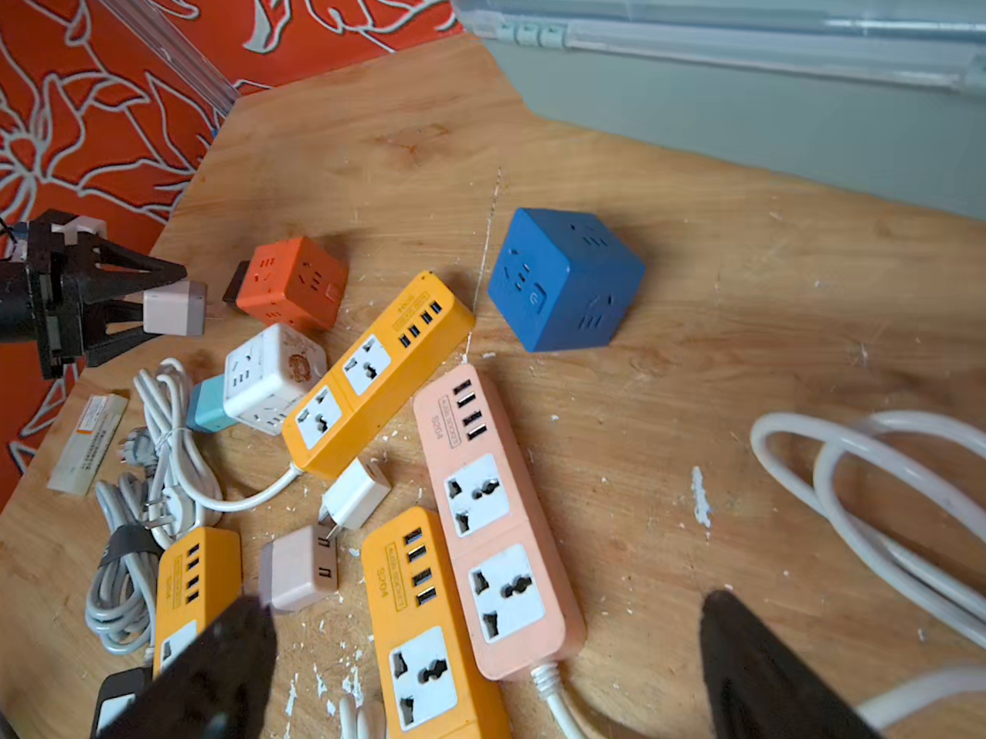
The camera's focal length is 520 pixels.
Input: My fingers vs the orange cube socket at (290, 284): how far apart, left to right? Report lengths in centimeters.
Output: 16.1cm left
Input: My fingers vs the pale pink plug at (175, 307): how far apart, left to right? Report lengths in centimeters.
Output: 26.8cm left
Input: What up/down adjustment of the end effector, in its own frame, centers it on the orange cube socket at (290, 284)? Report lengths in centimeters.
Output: 7.3cm down
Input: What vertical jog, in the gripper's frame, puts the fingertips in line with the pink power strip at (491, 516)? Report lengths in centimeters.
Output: 12.2cm down
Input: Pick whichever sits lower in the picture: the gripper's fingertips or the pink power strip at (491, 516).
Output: the gripper's fingertips
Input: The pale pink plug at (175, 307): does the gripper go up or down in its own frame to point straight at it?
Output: down
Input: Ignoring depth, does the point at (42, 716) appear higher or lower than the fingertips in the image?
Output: lower
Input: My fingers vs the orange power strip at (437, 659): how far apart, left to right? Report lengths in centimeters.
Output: 2.4cm left
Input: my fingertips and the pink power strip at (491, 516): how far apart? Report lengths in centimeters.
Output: about 19.0cm
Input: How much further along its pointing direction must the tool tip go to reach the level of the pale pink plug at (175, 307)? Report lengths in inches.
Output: about 13.4in
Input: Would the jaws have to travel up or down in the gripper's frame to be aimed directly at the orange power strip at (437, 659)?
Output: down
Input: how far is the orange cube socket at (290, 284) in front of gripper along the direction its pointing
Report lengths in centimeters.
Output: about 33.2cm
